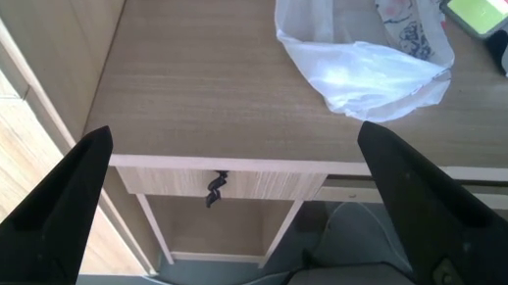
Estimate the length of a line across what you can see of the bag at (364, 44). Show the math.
True span ≈ 19.8 cm
Edges: (283, 44), (448, 44)
Span in the image = 448 - 283 = 165 px
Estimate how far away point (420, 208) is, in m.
0.09
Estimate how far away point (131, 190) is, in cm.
50.5
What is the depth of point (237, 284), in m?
0.97
